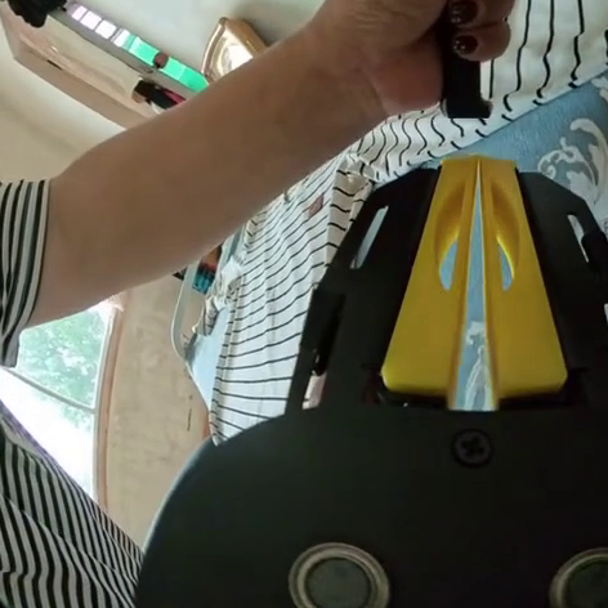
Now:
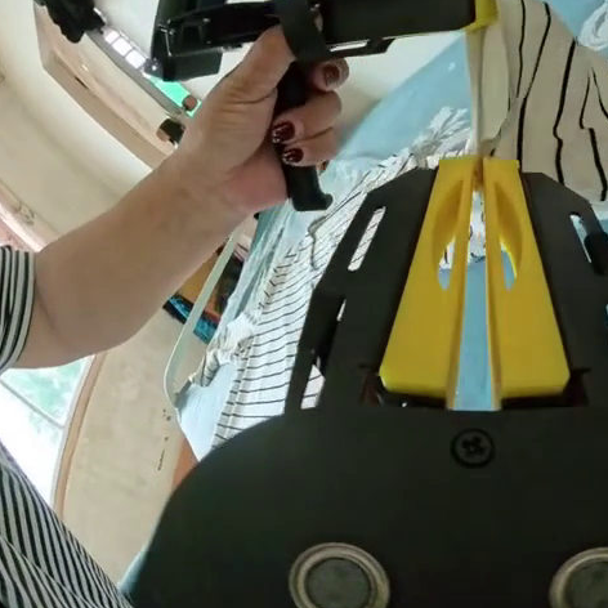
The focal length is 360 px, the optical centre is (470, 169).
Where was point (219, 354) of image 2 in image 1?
[216, 300]
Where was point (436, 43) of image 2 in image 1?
out of view
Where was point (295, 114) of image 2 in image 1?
moved
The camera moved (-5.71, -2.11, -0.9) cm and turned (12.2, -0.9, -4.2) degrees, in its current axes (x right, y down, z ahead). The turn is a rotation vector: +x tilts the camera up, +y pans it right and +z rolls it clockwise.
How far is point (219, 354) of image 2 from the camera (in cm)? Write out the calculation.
Same point in image 1: (216, 300)
Lens distortion: too large to triangulate
Estimated depth ≈ 75.4 cm
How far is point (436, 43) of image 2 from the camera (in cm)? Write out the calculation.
Same point in image 1: out of view, so can't triangulate
Estimated depth ≈ 92.8 cm
